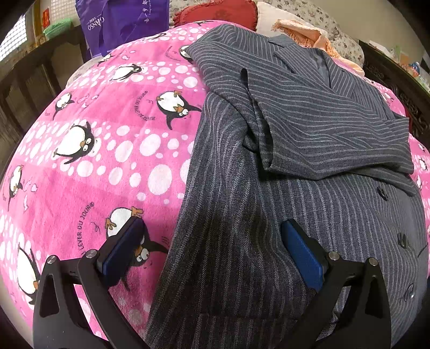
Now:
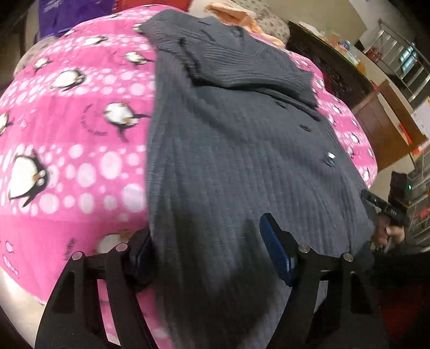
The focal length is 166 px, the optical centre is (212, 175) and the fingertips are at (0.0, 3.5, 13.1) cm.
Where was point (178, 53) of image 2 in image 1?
[235, 102]
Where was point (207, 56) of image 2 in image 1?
[286, 104]
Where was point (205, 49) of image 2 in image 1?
[283, 90]
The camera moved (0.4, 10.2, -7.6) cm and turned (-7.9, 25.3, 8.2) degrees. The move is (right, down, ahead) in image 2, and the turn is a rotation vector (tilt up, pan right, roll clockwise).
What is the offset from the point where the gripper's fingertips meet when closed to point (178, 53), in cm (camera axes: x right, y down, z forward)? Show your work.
Match in image 1: (235, 102)
Lens distortion: too large to triangulate
Depth ~ 19.4 cm
Right of the camera ~ -5.1 cm
Down from the camera ~ -18.3 cm
From the fingertips = (right, down, depth) - fingertips = (-5.1, -18.3, 19.4) - (0.0, 3.5, 13.1) = (-5.1, -21.8, 6.3) cm
Would closing now pinch that exact spot? no
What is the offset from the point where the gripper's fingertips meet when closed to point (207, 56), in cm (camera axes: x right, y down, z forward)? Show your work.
Match in image 1: (286, 104)
Lens distortion: too large to triangulate
Depth ~ 21.4 cm
Right of the camera ~ -0.9 cm
Down from the camera ~ -19.0 cm
From the fingertips = (right, down, depth) - fingertips = (-0.9, -19.0, 21.4) - (0.0, 3.5, 13.1) = (-0.9, -22.5, 8.3) cm
Would closing now pinch that exact spot? no
